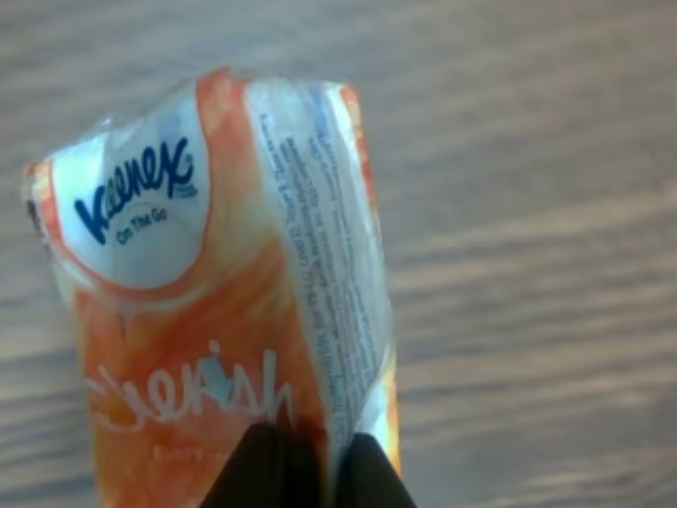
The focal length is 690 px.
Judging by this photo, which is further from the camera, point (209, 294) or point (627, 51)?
point (627, 51)

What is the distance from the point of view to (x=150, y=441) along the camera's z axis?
0.368 feet

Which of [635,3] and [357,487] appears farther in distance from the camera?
[635,3]

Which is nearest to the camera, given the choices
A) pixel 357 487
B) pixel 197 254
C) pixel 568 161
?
pixel 357 487

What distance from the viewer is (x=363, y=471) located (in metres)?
0.080

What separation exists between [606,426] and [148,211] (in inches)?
5.56

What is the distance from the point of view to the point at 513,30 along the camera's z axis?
177 millimetres

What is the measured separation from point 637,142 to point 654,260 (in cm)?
3.2

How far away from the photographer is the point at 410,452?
0.178 meters

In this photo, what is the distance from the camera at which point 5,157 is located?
0.511 feet

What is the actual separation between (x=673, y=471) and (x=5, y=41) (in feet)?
0.670

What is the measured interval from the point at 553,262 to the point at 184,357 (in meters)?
0.113

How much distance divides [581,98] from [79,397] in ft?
0.484

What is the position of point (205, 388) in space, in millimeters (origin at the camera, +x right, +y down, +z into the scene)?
(-20, 20, 101)

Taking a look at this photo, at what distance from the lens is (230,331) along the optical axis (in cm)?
9.5

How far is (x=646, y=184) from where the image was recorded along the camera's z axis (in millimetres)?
186

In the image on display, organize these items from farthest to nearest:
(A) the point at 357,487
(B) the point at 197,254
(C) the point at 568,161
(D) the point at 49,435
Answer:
(C) the point at 568,161 > (D) the point at 49,435 > (B) the point at 197,254 > (A) the point at 357,487

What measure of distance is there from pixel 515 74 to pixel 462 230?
0.141 feet

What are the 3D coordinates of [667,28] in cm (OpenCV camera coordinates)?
(8.9, -6.1, 18.4)

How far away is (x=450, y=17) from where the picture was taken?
6.83 inches

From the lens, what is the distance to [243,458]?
0.083 meters

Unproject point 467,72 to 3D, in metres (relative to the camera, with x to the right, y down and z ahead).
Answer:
(0.033, -0.047, 0.175)

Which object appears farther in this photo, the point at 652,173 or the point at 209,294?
the point at 652,173
